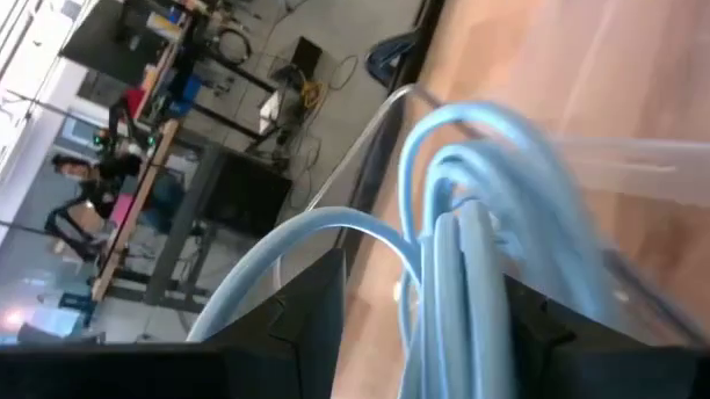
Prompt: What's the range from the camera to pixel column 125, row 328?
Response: In camera coordinates, pixel column 125, row 328 has a depth of 385 cm.

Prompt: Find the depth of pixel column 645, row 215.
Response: The depth of pixel column 645, row 215 is 19 cm.

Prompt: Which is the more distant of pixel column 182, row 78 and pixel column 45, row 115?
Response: Of the pair pixel column 182, row 78 and pixel column 45, row 115, the one farther out is pixel column 45, row 115.

